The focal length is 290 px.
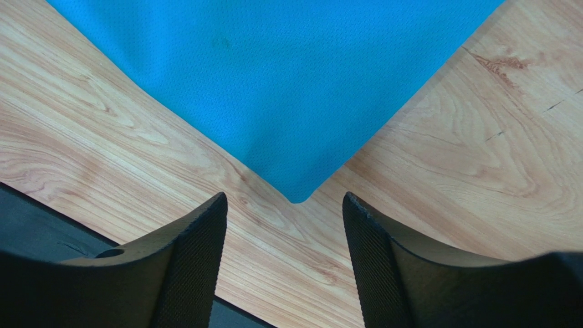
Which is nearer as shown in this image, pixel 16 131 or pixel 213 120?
pixel 213 120

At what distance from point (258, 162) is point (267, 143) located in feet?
0.035

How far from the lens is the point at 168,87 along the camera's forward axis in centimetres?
13.2

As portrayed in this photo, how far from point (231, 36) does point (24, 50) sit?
11.2 centimetres

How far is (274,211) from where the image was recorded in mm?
169

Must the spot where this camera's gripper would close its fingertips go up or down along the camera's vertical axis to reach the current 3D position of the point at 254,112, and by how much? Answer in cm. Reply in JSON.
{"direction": "up", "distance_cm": 4.1}

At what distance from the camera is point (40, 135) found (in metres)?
0.165

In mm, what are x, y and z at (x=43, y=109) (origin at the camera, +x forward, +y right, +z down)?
(159, -134, -29)

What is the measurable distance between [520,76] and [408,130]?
5.3cm

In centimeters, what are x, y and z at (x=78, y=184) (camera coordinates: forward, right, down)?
(17.4, -12.6, 1.3)

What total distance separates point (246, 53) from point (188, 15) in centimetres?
2.8

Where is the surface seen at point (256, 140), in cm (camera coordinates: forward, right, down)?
(14.1, -1.5, -1.1)

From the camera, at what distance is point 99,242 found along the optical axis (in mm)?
186

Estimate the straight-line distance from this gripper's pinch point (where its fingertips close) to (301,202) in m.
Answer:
0.019

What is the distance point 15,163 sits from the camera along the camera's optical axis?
0.173m

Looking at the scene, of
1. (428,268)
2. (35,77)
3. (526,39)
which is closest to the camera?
(428,268)

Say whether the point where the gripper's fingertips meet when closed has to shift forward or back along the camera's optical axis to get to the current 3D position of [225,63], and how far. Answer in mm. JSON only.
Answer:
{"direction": "back", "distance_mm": 21}

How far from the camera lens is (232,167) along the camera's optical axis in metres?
0.161

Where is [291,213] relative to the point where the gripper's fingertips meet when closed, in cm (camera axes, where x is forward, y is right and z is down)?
(1.9, 0.3, 1.2)

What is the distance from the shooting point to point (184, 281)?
0.089 meters

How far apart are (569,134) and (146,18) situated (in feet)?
0.661

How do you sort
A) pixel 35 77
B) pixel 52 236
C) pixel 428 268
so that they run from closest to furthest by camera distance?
pixel 428 268 → pixel 35 77 → pixel 52 236

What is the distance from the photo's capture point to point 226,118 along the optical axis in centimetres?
13.8

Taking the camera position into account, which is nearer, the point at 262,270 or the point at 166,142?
the point at 166,142

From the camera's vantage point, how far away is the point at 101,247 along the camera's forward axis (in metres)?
0.188

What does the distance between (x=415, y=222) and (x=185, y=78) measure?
14.1 centimetres

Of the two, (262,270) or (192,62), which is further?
(262,270)
